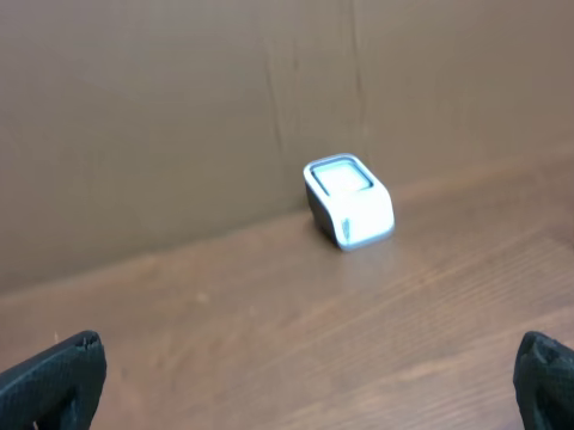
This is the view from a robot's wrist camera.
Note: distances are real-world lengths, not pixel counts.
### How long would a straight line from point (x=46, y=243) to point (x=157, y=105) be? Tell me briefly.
A string stretched from point (x=46, y=243) to point (x=157, y=105) would measure 273mm.

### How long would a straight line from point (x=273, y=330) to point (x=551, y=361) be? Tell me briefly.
A string stretched from point (x=273, y=330) to point (x=551, y=361) would measure 348mm.

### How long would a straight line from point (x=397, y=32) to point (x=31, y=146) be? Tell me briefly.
A string stretched from point (x=397, y=32) to point (x=31, y=146) would measure 567mm.

